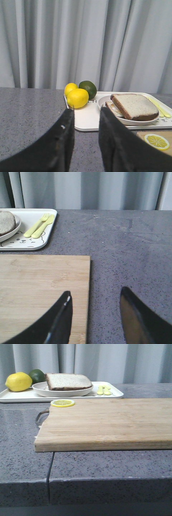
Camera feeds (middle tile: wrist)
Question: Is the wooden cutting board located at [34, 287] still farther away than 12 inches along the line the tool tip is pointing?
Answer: No

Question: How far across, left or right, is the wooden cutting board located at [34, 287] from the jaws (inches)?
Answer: Left by 4.7 inches

